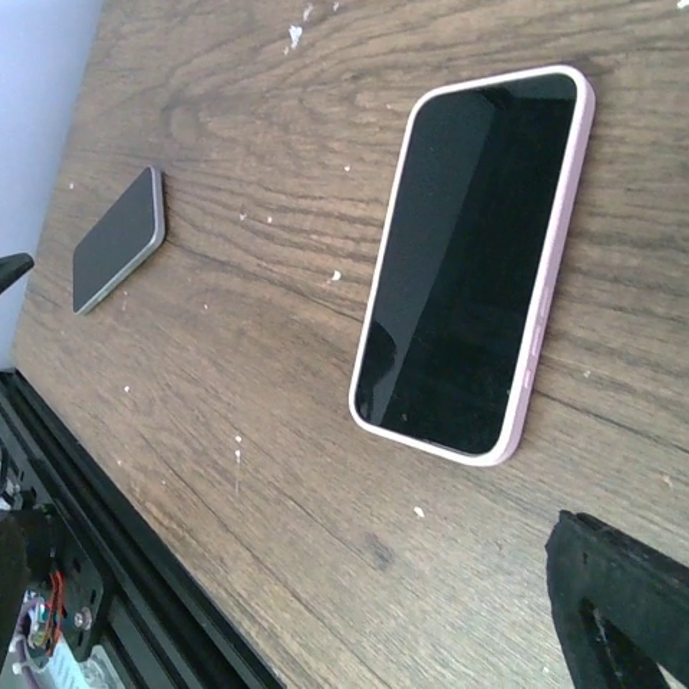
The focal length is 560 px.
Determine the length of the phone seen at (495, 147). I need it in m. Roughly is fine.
Roughly 0.15 m.

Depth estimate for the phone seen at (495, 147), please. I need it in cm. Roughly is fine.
Roughly 22 cm.

